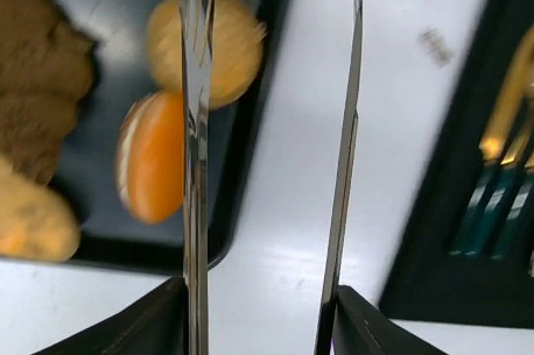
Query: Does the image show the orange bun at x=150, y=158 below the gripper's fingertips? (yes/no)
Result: no
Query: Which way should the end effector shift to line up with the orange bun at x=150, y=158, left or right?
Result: left
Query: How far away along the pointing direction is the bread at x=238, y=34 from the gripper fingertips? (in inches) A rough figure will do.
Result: 7 inches
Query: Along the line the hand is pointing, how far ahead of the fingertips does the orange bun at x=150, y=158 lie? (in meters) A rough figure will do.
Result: 0.12 meters
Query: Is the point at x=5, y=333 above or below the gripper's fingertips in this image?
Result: below
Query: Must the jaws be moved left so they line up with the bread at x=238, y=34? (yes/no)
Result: yes
